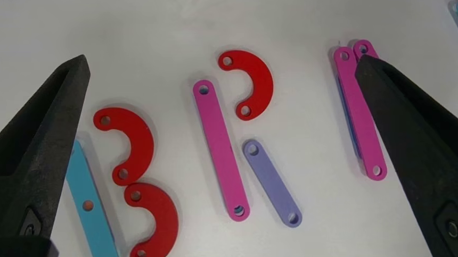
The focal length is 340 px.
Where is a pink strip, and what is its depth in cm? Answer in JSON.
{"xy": [219, 144], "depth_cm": 31.5}
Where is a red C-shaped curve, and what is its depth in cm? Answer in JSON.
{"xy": [113, 118], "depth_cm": 31.2}
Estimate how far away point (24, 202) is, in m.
0.074
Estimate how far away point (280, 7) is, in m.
0.349
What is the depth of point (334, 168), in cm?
32.7
